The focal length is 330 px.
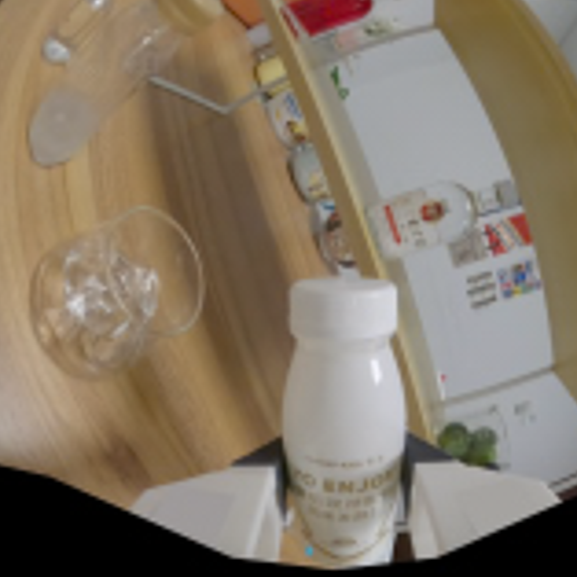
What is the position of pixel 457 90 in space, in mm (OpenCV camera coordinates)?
(1035, -1288, 1555)

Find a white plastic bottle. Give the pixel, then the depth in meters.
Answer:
(343, 409), 0.088 meters

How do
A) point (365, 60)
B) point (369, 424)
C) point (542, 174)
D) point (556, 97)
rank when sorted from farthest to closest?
point (365, 60) > point (542, 174) > point (556, 97) > point (369, 424)

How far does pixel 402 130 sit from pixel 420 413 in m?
2.008

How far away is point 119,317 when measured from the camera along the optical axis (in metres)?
0.121

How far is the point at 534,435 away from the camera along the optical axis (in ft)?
5.681

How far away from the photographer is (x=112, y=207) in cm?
20.9

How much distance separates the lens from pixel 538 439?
1.723m

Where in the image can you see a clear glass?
(112, 288)

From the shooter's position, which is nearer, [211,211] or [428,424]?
[428,424]

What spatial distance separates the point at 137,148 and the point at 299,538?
0.415 meters

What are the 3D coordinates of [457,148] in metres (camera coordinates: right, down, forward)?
(1.016, -0.871, 1.647)

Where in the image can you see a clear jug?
[130, 53]

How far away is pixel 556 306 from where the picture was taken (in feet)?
0.840

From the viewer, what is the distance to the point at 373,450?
0.088m

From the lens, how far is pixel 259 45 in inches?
23.20

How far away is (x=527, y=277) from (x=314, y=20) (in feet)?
6.787

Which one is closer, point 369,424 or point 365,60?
point 369,424

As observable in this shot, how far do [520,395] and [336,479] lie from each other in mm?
2403

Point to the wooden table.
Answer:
(200,181)

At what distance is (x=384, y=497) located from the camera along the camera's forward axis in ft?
0.304
